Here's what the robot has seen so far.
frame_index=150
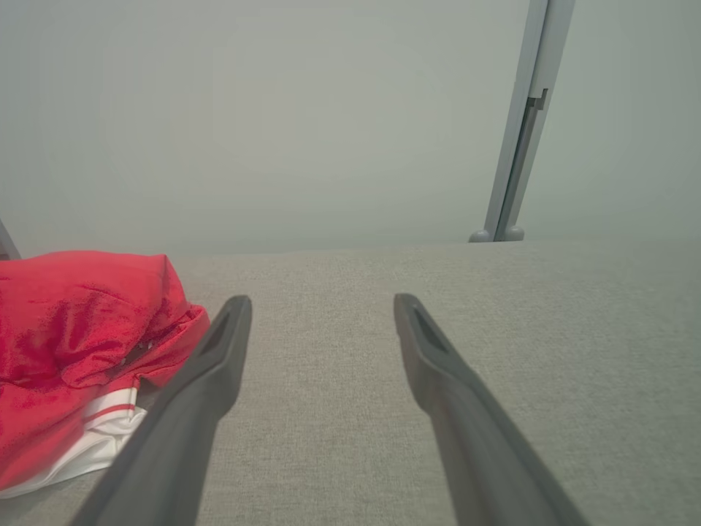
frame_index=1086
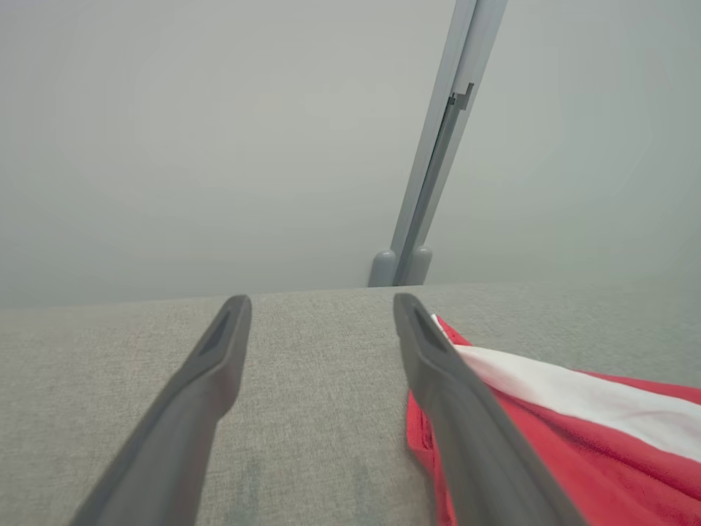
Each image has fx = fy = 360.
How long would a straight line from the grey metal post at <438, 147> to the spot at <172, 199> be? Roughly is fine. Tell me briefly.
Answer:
Best guess: 39 centimeters.
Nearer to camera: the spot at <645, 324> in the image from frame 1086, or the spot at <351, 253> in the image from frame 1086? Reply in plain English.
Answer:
The spot at <645, 324> in the image from frame 1086, by the look of it.
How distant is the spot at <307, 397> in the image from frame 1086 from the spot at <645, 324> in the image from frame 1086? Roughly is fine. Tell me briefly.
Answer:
About 32 centimeters, straight-line.
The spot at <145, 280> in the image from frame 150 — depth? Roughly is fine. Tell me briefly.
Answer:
About 24 centimeters from the camera.
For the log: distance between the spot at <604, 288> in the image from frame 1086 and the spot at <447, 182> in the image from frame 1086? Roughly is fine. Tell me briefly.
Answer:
About 29 centimeters, straight-line.
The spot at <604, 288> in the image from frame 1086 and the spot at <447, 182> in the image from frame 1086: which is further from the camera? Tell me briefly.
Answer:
The spot at <447, 182> in the image from frame 1086.
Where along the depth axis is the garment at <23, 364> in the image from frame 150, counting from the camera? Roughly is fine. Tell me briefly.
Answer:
Roughly 20 centimeters.
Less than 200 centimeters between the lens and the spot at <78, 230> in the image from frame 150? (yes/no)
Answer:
Yes.
